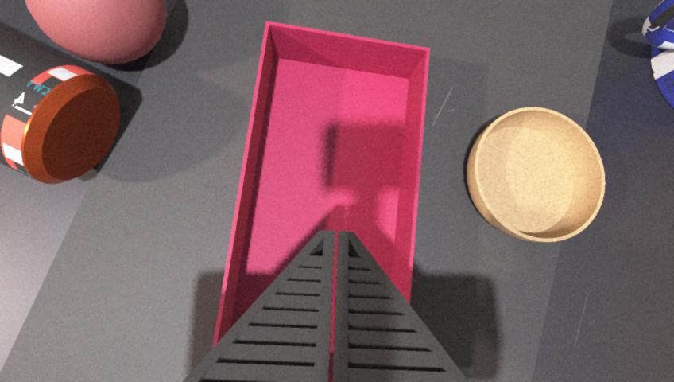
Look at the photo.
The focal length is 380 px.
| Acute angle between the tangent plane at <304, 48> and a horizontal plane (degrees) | 90 |
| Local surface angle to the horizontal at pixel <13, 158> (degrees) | 54 |
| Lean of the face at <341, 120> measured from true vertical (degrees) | 90 |
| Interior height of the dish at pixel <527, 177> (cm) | 1.7 |
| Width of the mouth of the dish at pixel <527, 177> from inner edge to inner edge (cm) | 6.7 |
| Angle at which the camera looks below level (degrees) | 79 |
